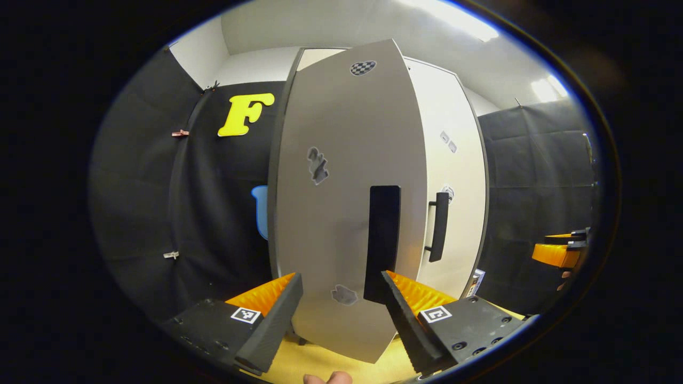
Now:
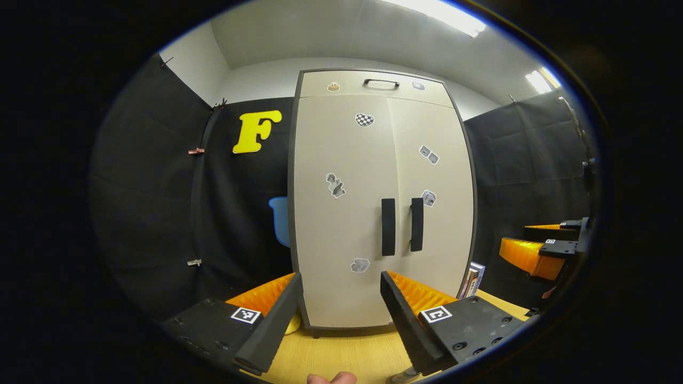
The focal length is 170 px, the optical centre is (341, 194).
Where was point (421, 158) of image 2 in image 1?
[440, 144]
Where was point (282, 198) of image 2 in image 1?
[265, 187]
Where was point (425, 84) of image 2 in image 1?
[437, 72]
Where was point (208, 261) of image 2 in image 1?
[186, 254]
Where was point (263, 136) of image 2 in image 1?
[252, 119]
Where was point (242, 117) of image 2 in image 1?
[232, 99]
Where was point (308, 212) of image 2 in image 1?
[293, 202]
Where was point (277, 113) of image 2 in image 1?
[270, 96]
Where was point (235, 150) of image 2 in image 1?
[220, 133]
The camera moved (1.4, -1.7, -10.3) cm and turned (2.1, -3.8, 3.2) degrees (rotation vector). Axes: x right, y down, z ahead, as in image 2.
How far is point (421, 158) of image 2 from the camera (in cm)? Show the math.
Match in image 1: (440, 144)
Lens distortion: too large to triangulate
Estimated depth ~ 44.5 cm
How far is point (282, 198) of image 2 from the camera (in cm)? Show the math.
Match in image 1: (265, 187)
Lens distortion: small
Corrected for the turn = (265, 187) rotated by (-2.1, 3.8, -3.2) degrees = (278, 197)
Parallax in x = 278 - 282 = -4 px, too small to triangulate
Estimated depth ~ 97.9 cm
